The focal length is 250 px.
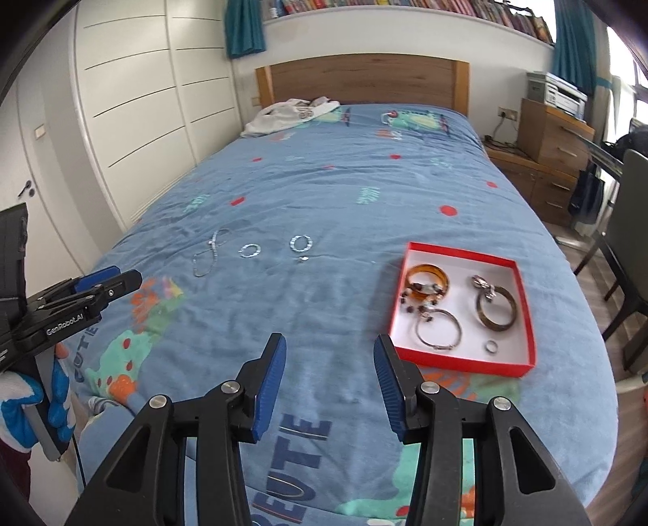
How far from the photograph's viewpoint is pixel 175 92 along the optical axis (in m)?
1.022

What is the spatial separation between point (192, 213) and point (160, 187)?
860 millimetres

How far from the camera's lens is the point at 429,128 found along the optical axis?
108.9 centimetres

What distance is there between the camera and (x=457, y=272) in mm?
392

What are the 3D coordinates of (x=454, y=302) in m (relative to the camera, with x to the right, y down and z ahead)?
(0.194, 0.040, 0.352)

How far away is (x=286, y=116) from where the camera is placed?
1.286 meters

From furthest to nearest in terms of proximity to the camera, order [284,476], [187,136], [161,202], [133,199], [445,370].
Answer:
[187,136] > [133,199] > [161,202] > [445,370] > [284,476]

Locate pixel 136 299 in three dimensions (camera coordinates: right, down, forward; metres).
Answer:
(-0.424, 0.051, 0.427)

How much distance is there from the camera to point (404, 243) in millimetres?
453

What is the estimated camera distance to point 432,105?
1.324 m

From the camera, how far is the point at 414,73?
47.49 inches

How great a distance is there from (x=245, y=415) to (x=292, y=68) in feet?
6.781

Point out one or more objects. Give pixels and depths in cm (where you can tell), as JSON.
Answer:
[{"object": "small ring", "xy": [491, 346]}, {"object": "amber bangle", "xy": [428, 277]}, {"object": "red-rimmed white box", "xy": [525, 367], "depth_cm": 22.5}, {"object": "dark bangle", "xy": [497, 308]}, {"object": "white garment", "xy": [288, 113], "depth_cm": 128.3}, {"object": "wooden headboard", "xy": [365, 79], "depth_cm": 133.0}]

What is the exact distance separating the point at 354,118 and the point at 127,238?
1.273 meters

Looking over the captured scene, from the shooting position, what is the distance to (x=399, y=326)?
33.6 cm

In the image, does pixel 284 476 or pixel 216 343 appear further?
pixel 216 343

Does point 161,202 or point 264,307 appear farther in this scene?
point 161,202
